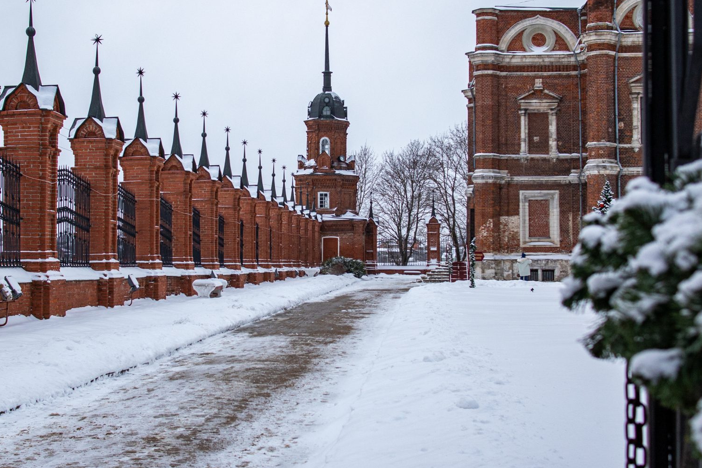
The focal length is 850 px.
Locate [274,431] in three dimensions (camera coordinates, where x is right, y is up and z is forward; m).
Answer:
(-0.66, -1.68, 7.26)

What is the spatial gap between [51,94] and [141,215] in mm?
6518

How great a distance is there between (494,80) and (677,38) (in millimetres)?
33048

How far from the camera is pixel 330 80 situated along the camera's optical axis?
73.5m

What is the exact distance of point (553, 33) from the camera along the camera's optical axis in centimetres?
3500

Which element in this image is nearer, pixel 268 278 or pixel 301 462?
pixel 301 462

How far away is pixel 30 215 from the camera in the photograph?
1473 cm

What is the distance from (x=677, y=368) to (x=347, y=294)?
30842 mm

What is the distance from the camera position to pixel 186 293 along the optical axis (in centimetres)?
2397

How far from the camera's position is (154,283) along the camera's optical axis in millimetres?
20720

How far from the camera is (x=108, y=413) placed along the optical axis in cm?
795

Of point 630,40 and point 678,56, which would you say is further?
point 630,40

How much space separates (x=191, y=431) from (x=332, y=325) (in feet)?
34.9

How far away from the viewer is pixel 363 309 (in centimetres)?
2299

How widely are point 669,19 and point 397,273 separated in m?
63.8

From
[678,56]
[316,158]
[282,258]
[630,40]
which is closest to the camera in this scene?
[678,56]

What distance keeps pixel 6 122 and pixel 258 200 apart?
22282mm

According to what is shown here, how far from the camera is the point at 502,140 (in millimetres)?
35455

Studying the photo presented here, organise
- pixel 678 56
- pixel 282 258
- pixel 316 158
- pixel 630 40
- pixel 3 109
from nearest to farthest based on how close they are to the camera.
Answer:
pixel 678 56 < pixel 3 109 < pixel 630 40 < pixel 282 258 < pixel 316 158

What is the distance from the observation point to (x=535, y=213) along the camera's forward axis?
3518cm

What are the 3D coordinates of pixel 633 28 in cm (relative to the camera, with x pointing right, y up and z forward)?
(1094, 803, 3350)

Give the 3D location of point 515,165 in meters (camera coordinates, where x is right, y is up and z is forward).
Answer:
(6.72, 2.85, 35.32)

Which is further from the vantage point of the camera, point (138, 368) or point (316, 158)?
point (316, 158)
